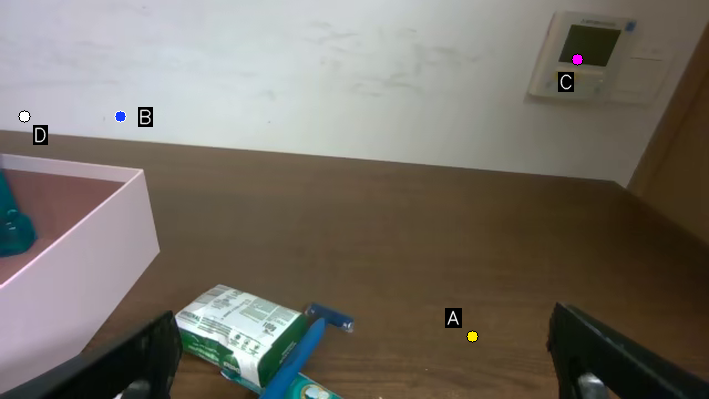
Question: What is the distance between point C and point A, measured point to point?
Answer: 18.9 inches.

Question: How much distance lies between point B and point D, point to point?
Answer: 5.8 inches.

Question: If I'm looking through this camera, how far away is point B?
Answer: 22.7 inches.

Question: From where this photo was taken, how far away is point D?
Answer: 22.4 inches.

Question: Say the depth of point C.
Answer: 21.7 inches.

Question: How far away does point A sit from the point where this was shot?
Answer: 12.4 inches.

